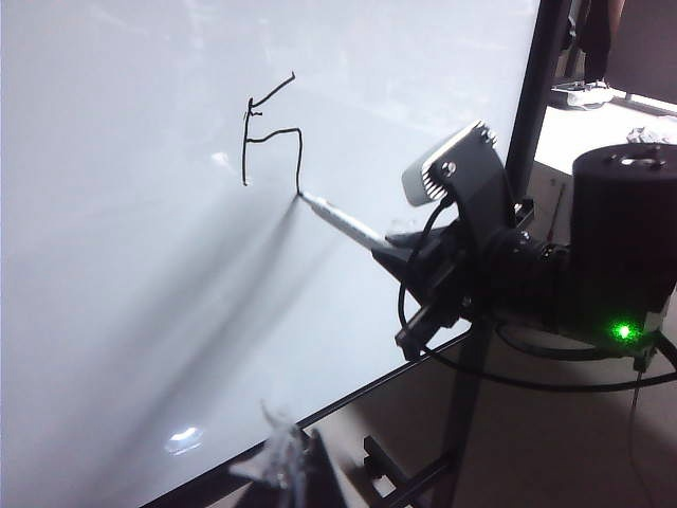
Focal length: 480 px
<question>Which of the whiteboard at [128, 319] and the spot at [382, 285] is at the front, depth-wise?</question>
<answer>whiteboard at [128, 319]</answer>
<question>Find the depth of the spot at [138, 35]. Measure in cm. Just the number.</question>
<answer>31.5</answer>
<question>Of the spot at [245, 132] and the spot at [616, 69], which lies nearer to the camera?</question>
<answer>spot at [245, 132]</answer>
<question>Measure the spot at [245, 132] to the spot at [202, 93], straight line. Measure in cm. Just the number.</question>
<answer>4.6</answer>
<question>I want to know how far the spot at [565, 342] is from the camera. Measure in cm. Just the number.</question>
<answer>30.4</answer>
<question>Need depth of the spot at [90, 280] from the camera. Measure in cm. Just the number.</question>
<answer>37.2</answer>
